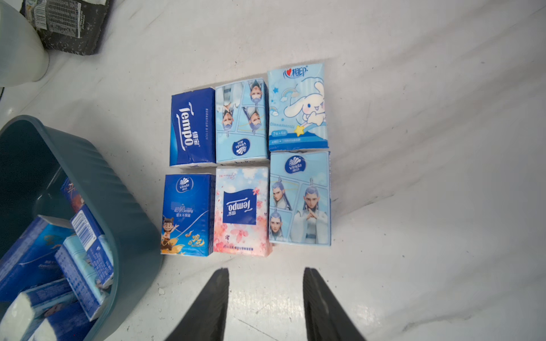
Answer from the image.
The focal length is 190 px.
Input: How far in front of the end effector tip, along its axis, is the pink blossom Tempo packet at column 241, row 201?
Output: 0.080 meters
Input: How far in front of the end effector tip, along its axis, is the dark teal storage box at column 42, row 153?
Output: 0.170 meters
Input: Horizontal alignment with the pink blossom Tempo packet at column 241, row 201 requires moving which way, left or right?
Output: Left
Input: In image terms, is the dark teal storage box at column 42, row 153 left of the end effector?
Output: Yes
